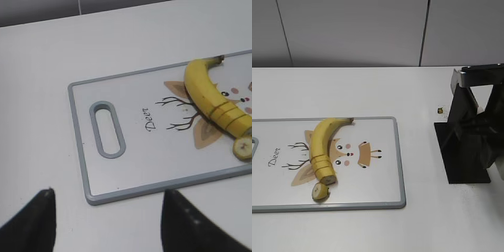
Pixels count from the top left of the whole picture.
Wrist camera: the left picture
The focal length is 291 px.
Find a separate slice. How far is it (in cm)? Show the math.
Location: (246, 148)
Edge pixels: (245, 136), (245, 160)
Size in pixels = 160 − 136 = 24 px
Actual size ≈ 3.1 cm
Distance = focal length × actual size / size in pixels = 291 × 3.1 / 24 = 37.6 cm
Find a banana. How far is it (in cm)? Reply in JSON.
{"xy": [209, 95], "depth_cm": 40.8}
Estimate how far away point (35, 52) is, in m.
0.554
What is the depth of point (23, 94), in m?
0.484
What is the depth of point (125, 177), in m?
0.375
